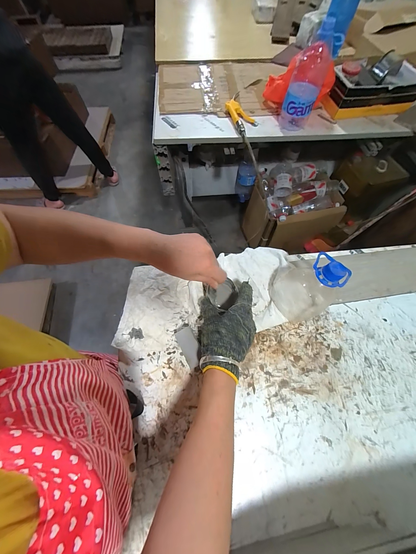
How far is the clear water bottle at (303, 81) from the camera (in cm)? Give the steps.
Endpoints: (331, 17), (287, 130)
Real size ≈ 38.2 cm
Size in pixels = sqrt((331 - 287)^2 + (130 - 17)^2) = 121 px
Focal length ≈ 200 px
Distance from the camera = focal length * real size / size in pixels = 200 * 38.2 / 121 = 63.1 cm
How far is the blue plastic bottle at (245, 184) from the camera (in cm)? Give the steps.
Endpoints: (248, 162), (241, 202)
Real size ≈ 23.8 cm
Size in pixels = sqrt((248 - 241)^2 + (202 - 162)^2) = 41 px
Distance from the camera = focal length * real size / size in pixels = 200 * 23.8 / 41 = 116.1 cm
